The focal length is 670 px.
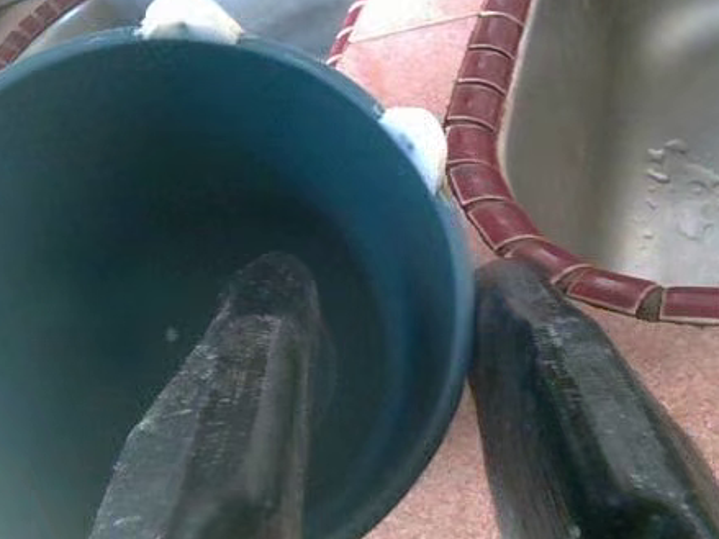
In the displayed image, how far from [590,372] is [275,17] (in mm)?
510

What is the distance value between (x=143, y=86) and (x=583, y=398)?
3.34 inches

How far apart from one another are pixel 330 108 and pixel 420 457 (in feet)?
0.186

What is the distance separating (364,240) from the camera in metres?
0.133

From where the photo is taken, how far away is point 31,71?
9.7cm

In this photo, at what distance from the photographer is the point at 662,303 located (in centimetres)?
15.6

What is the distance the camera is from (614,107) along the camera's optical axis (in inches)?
14.42

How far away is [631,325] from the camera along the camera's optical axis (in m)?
0.155

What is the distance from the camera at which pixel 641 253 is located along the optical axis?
13.42 inches

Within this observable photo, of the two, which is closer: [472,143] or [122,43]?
[122,43]

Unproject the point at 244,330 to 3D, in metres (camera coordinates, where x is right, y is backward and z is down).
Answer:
(-0.013, -0.075, 0.007)

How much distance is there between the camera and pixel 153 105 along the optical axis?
114mm

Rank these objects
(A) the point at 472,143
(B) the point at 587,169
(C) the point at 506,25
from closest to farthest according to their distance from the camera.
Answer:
(A) the point at 472,143 → (C) the point at 506,25 → (B) the point at 587,169

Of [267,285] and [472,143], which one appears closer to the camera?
[267,285]

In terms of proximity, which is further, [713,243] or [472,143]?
[713,243]

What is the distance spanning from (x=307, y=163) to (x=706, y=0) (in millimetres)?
372

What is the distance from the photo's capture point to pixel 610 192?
34.9cm

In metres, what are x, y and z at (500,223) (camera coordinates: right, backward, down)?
(0.041, -0.193, -0.014)

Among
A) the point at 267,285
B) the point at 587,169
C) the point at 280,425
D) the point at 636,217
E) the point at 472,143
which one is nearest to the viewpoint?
the point at 280,425

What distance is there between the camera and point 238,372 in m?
0.068

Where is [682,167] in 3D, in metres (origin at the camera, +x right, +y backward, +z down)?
(0.176, -0.362, -0.056)

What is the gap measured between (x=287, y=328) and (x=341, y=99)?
4.5 centimetres

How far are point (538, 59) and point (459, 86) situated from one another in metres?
0.045
